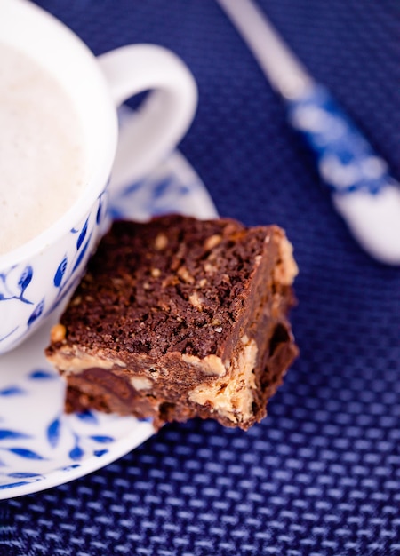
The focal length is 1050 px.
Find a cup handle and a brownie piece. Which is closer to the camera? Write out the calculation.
Cup handle: at (155, 108), depth ≈ 31.0 cm
Brownie piece: at (180, 321), depth ≈ 25.7 cm
Comparison: 25.7 < 31.0
Closer: brownie piece
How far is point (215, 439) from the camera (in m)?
0.282
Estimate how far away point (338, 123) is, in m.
0.329
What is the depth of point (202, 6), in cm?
36.1
